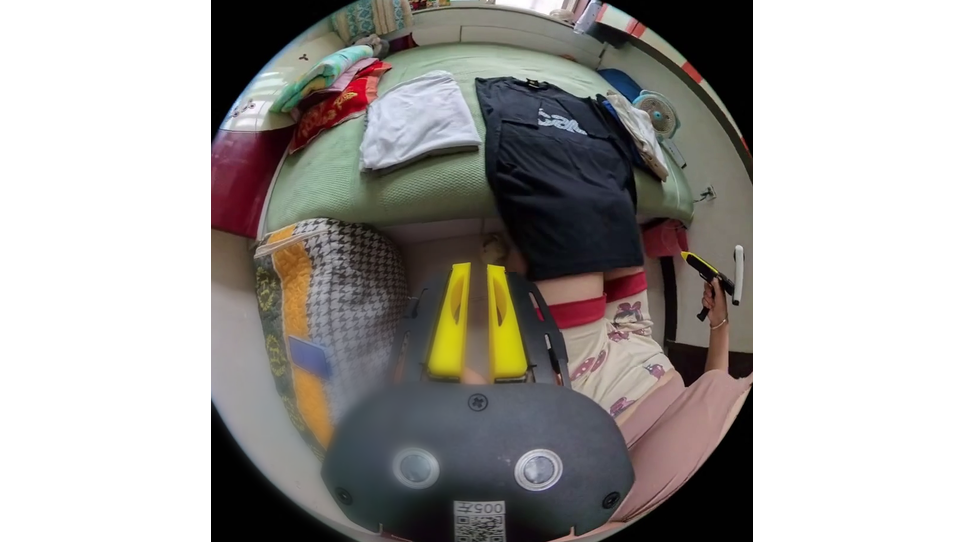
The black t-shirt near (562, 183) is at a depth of 13.0in.
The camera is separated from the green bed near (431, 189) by 13.4in.
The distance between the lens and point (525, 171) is 13.1in.
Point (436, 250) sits 28.3in from the camera.
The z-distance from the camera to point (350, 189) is 11.9in.
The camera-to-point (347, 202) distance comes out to 12.0in.
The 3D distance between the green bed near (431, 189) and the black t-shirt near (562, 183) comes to 11.8in.
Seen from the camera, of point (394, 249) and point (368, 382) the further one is point (394, 249).
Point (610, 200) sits 12.4in from the camera.
